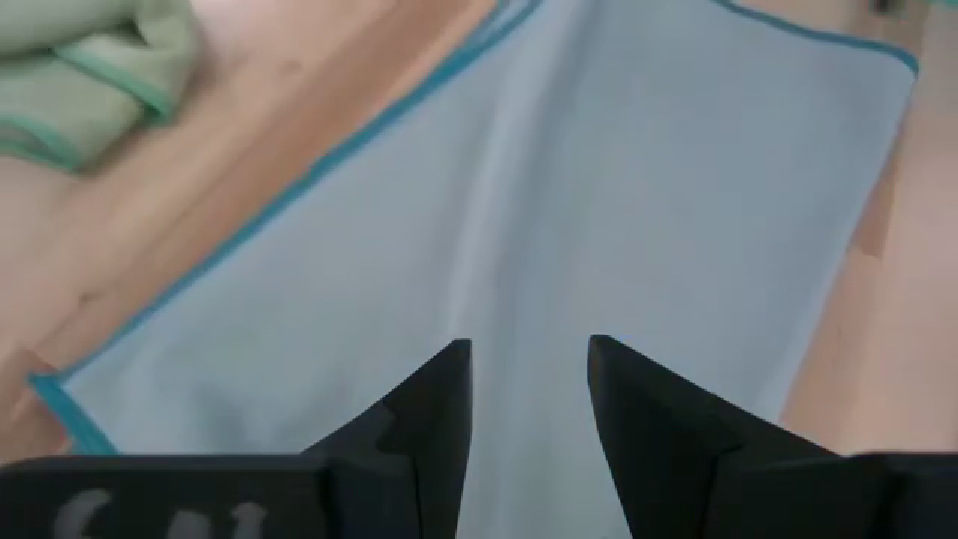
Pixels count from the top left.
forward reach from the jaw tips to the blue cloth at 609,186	0.11 m
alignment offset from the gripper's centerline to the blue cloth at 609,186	0.04 m to the right; 0.02 m up
